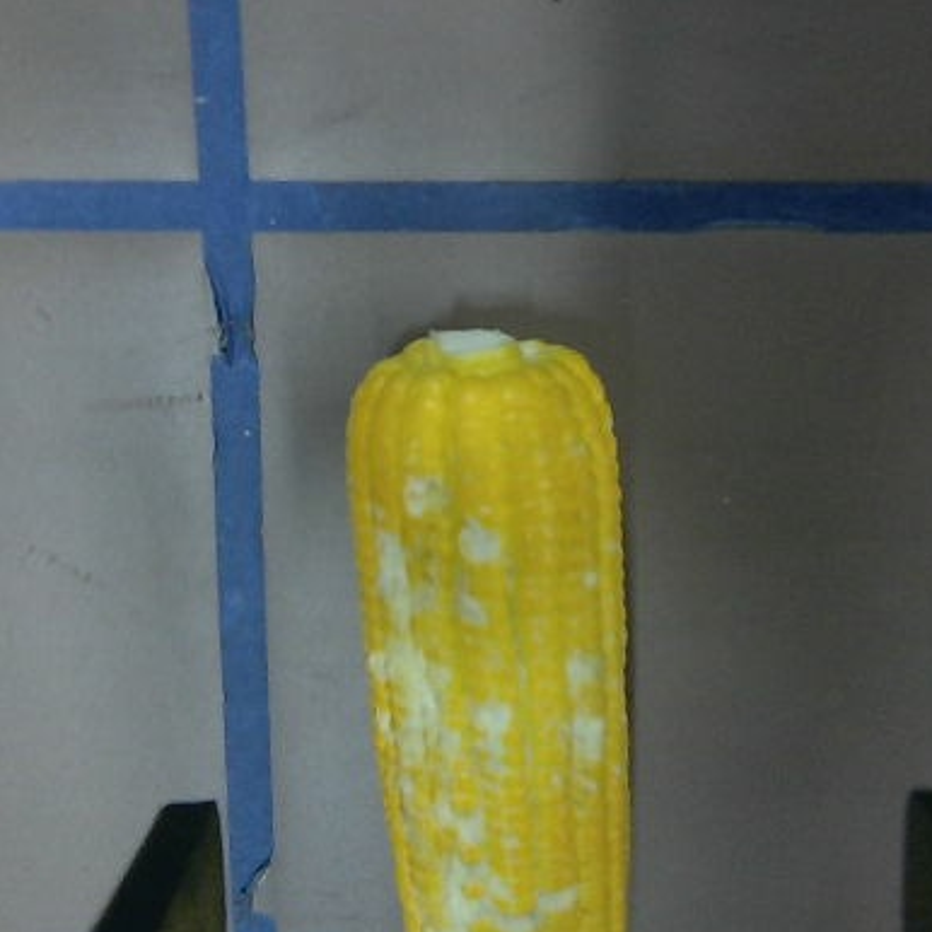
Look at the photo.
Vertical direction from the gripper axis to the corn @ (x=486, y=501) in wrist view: up
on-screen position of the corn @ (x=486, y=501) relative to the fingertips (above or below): above
